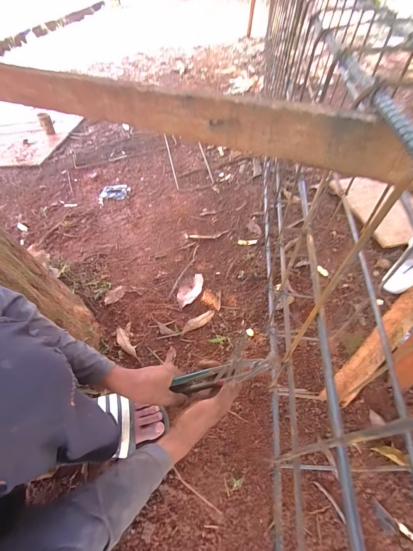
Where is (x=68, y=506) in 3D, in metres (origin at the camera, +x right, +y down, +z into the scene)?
(-0.174, 0.290, 0.302)

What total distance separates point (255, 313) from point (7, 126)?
1.94m

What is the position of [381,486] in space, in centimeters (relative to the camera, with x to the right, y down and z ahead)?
(32.9, 40.1, 48.4)

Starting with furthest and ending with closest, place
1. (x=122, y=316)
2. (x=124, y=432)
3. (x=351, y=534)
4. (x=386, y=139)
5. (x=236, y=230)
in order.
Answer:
(x=236, y=230) → (x=122, y=316) → (x=124, y=432) → (x=386, y=139) → (x=351, y=534)

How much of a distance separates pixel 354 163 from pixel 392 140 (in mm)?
30

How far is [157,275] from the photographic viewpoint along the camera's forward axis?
788 millimetres

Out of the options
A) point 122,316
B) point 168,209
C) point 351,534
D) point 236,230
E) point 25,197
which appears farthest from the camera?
point 25,197

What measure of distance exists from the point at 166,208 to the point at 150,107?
2.508 ft

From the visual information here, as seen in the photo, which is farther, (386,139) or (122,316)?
(122,316)

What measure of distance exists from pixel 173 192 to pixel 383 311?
2.722 feet

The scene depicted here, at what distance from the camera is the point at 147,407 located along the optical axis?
0.53m

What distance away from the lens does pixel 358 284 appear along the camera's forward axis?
0.76 meters

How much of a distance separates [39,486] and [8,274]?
0.42m

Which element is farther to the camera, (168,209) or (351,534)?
(168,209)

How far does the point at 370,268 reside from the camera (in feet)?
2.63

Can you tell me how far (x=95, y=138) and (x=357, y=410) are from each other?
161.2 cm

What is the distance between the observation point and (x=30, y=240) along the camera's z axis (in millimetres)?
931

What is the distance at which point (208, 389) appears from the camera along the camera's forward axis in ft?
1.52

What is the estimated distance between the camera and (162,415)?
521 mm

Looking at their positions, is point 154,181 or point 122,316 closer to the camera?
point 122,316

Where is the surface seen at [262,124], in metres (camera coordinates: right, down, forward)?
(0.050, -0.136, 0.247)

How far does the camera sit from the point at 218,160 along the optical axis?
1191mm

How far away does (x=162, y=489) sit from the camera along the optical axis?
0.47 meters
